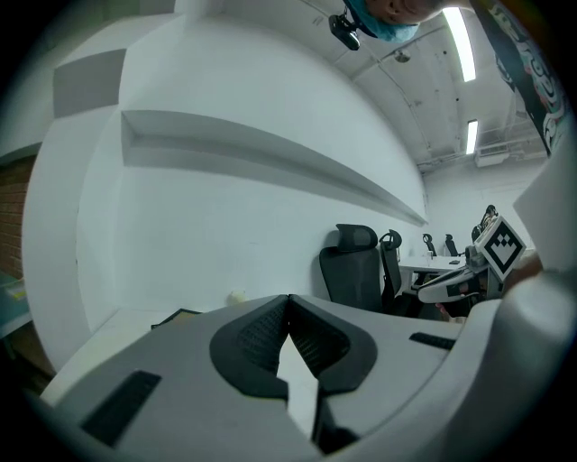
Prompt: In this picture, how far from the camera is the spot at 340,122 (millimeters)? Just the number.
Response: 781

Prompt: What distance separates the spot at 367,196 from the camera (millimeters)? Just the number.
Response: 1152

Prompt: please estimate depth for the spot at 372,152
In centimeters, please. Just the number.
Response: 100.2

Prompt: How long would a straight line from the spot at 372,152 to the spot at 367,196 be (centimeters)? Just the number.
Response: 39.6

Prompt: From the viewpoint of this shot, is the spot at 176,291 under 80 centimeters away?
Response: yes

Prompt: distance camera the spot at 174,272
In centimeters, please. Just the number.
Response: 41.4

